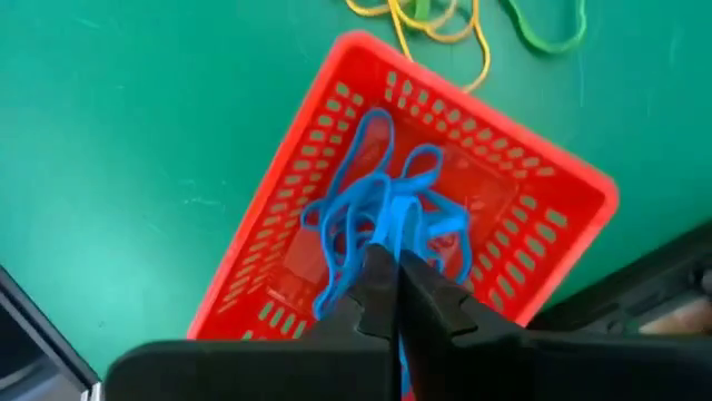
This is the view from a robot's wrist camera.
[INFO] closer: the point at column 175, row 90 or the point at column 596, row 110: point at column 596, row 110
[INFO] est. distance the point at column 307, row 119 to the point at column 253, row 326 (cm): 11
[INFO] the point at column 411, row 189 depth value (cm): 18
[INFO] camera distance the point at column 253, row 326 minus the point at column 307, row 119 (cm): 5
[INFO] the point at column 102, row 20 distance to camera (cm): 19
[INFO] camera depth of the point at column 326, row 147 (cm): 17
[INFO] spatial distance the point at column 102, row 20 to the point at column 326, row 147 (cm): 14
